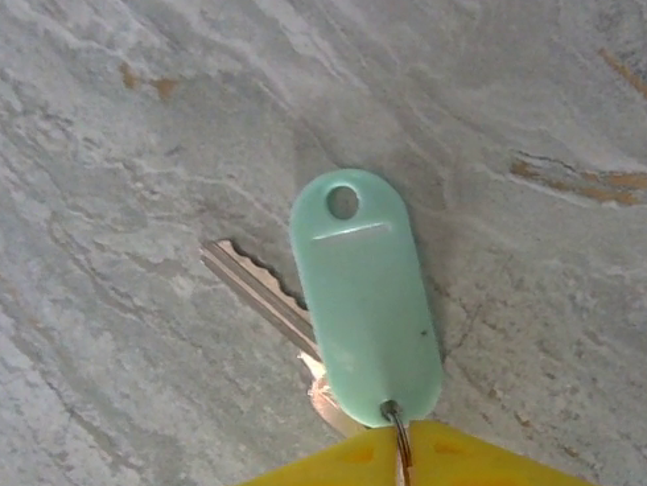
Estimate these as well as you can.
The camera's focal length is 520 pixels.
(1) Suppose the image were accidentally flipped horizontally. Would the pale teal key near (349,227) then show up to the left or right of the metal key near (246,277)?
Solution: left
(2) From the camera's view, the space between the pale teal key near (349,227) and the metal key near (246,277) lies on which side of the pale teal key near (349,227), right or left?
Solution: left
